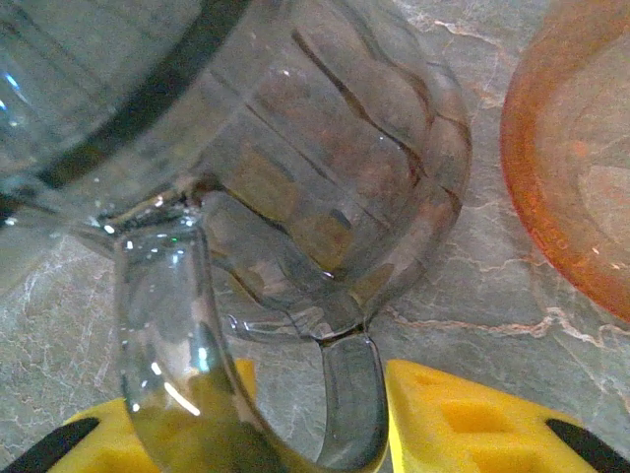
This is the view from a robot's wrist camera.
Q1. Tell me if the translucent orange bowl at <581, 148> is farther away than pixel <530, 410>.
(1) Yes
(2) No
A1. (1) Yes

Q2. Tell me if pixel <3, 294> is farther away than pixel <607, 315>.
(1) No
(2) Yes
A2. (2) Yes

Q3. In this picture, how far from the camera is pixel <496, 155>?
(1) 11.6 centimeters
(2) 1.8 centimeters
(3) 6.2 centimeters
(4) 3.3 centimeters
A3. (1) 11.6 centimeters

Q4. What depth does the camera see pixel <399, 324> at?
(1) 11.6 centimeters
(2) 7.9 centimeters
A4. (1) 11.6 centimeters

